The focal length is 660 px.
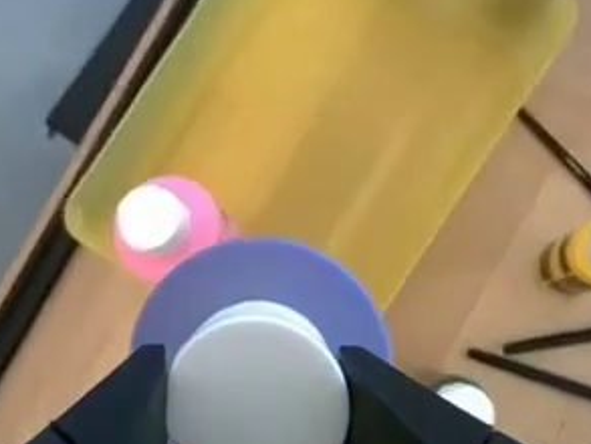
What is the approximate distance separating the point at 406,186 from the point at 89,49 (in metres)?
1.144

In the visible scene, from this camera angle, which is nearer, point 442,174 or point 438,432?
point 438,432

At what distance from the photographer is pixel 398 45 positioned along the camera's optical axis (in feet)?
1.463

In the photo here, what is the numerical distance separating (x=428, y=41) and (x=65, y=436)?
41.6 centimetres

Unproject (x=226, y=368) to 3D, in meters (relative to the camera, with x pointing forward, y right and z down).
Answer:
(0.094, -0.010, 0.021)

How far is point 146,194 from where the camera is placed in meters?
0.266

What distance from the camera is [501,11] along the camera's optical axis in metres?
0.402

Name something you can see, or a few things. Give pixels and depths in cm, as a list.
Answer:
- white cap (255,392): 9.4 cm

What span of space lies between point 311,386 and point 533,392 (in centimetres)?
34.1

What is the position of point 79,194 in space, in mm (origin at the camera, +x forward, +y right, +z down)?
(373, -128, -16)

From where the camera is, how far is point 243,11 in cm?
44.2

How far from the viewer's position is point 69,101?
0.842 meters

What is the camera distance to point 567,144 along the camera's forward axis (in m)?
0.427

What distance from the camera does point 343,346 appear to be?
0.358ft

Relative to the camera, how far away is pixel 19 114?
136.8cm

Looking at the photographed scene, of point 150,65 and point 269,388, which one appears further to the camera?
point 150,65

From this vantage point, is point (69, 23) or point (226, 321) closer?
point (226, 321)

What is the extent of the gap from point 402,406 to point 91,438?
0.038m
